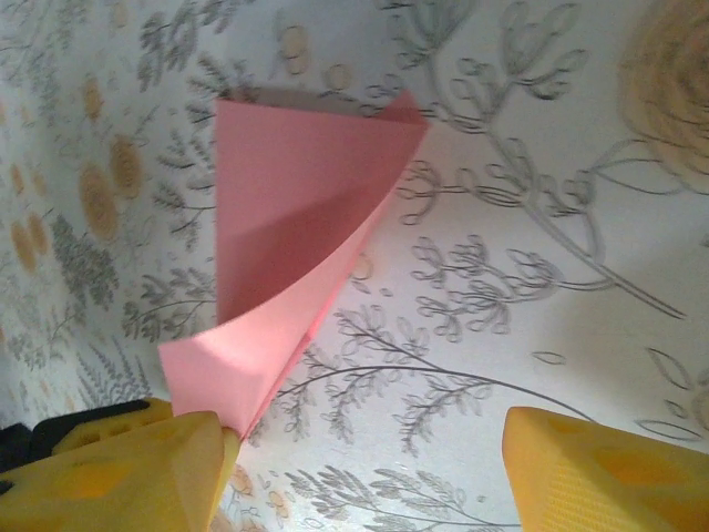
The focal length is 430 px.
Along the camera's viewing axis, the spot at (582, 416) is 10.4 centimetres out.
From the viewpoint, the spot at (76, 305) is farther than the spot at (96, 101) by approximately 8.3 centimetres.
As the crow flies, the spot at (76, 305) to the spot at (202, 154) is 18.9 centimetres.
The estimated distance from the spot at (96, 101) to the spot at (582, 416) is 23.5 centimetres.
